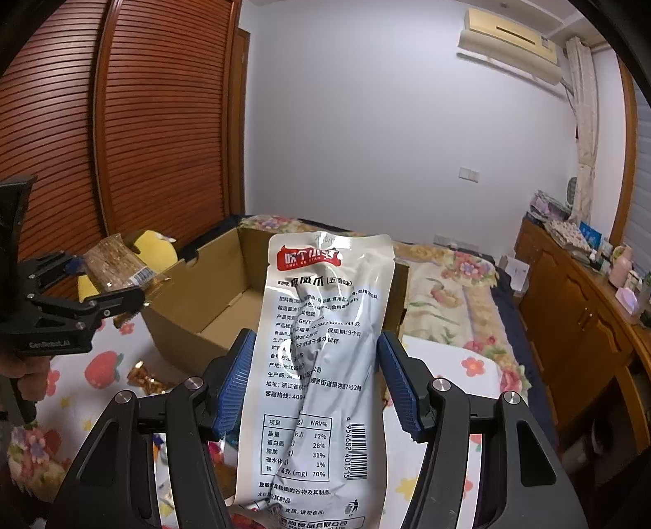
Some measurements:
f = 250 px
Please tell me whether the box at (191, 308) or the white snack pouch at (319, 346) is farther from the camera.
box
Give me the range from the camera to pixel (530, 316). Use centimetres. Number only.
132.4
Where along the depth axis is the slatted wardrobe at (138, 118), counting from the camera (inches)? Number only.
23.4
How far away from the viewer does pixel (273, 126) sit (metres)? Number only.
1.951
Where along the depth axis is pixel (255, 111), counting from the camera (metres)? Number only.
1.920
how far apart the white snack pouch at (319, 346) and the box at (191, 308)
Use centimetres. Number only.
31.2
